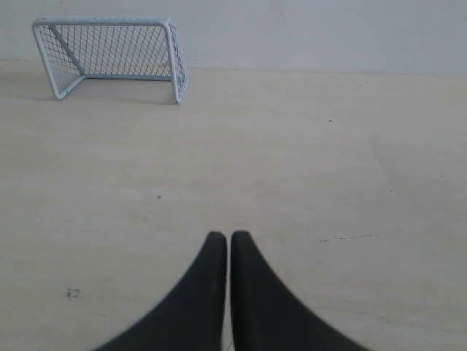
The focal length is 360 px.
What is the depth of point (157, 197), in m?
0.394
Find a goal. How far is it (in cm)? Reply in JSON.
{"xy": [110, 58], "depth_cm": 66.9}
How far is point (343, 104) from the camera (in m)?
0.558
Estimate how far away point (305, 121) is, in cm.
51.9
